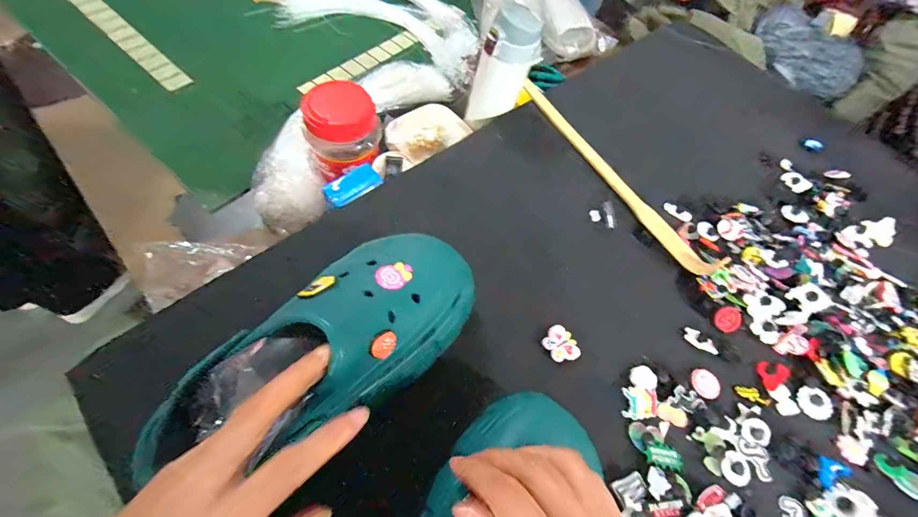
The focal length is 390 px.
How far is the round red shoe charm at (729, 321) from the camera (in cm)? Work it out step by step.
Endpoints: (712, 320), (743, 320)
Real span: about 3.3 cm
Apparent span = 743 - 712 = 31 px
Depth = focal length * real span / apparent span = 390 * 3.3 / 31 = 41.5 cm
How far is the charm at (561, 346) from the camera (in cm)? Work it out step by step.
Endpoints: (549, 327), (575, 360)
Real span: about 4.1 cm
Apparent span = sqrt((575 - 549)^2 + (360 - 327)^2) = 42 px
Depth = focal length * real span / apparent span = 390 * 4.1 / 42 = 38.1 cm
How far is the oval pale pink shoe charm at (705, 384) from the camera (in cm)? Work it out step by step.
Endpoints: (706, 369), (706, 399)
Real span: about 2.9 cm
Apparent span = 399 - 369 = 30 px
Depth = focal length * real span / apparent span = 390 * 2.9 / 30 = 37.7 cm
